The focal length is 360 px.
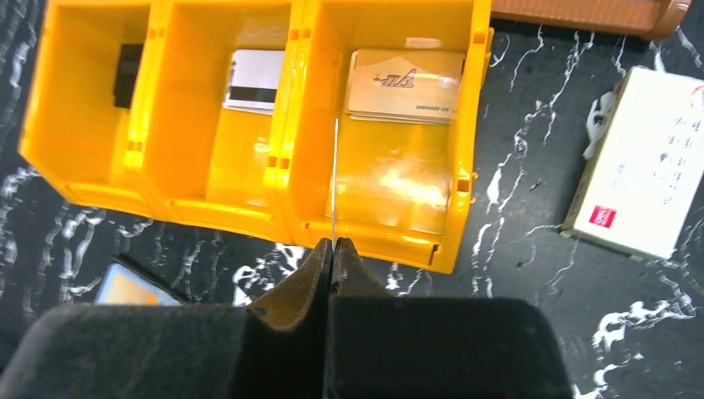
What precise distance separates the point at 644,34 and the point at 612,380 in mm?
236

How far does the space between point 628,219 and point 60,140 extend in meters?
0.451

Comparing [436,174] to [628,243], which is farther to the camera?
[436,174]

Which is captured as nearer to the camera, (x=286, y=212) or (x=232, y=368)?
(x=232, y=368)

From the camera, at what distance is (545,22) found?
0.847ft

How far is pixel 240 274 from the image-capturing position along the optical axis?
326 mm

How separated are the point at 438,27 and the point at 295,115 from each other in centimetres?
12.0

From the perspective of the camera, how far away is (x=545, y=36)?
0.899 feet

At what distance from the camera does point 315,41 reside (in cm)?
24.4

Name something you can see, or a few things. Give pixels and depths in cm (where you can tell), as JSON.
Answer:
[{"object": "credit cards", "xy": [405, 83], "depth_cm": 28.9}, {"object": "thin credit card", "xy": [334, 183]}, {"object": "box", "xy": [639, 183], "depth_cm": 22.1}, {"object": "bin tray", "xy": [374, 237], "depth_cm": 25.2}]

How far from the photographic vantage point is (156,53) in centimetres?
27.3

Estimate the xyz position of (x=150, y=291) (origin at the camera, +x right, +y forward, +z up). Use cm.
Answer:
(-19.2, 33.9, -8.4)

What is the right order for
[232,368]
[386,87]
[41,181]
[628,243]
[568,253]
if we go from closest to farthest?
1. [232,368]
2. [628,243]
3. [568,253]
4. [386,87]
5. [41,181]

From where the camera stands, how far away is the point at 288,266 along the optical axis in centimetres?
31.4

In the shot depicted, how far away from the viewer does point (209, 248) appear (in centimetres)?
33.6

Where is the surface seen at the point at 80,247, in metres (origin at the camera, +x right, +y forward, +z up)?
(-0.289, 0.378, -0.047)

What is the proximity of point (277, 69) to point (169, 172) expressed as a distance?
129 millimetres

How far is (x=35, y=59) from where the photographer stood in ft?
1.372
